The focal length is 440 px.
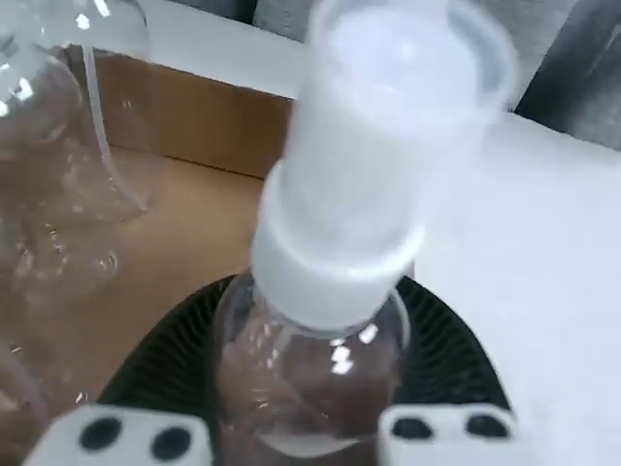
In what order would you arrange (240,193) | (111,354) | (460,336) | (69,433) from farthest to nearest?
(240,193) → (111,354) → (460,336) → (69,433)

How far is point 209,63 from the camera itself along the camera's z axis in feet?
1.00

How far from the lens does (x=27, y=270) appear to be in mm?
178

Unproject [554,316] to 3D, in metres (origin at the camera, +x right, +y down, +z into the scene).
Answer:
(0.122, 0.043, 0.229)

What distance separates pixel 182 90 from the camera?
0.20 meters

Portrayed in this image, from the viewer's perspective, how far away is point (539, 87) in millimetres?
301

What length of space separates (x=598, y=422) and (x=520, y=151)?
0.611ft

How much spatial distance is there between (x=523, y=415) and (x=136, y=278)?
0.18 m

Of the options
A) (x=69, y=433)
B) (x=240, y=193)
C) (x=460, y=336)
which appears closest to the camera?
(x=69, y=433)

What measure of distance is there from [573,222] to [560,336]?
3.61 inches

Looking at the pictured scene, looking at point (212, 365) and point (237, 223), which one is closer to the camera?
point (212, 365)

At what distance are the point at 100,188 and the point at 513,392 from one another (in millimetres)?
211

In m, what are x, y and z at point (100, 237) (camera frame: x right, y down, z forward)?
(-0.098, 0.002, 0.196)

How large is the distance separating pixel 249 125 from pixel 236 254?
0.06 metres

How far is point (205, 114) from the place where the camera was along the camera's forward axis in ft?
0.66

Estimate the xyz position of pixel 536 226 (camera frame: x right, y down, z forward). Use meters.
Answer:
(0.132, -0.004, 0.269)

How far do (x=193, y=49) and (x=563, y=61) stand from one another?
247 millimetres

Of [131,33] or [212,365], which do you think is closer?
[212,365]

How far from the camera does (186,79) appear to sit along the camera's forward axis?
19.1 cm

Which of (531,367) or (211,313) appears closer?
(211,313)

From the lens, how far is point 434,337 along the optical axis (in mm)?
100

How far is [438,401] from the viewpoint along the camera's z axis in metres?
0.08

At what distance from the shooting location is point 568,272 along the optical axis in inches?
9.88
